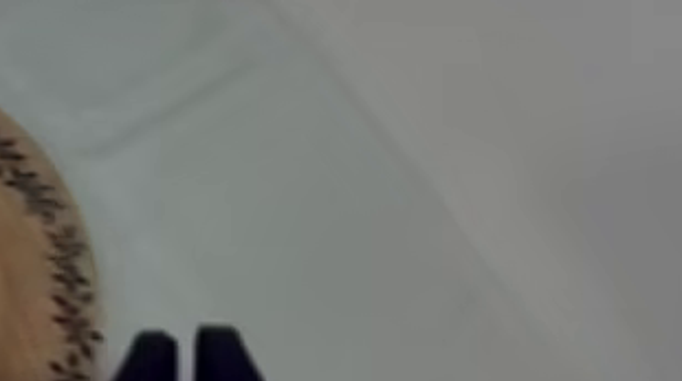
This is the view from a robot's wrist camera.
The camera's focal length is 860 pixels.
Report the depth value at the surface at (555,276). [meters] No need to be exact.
around 0.58 meters

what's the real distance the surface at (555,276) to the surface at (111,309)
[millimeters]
around 301 millimeters

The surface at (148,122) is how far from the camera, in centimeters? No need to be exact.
around 53 centimeters

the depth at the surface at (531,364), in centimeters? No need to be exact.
around 57 centimeters

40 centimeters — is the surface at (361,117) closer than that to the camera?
no

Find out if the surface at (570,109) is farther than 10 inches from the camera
yes

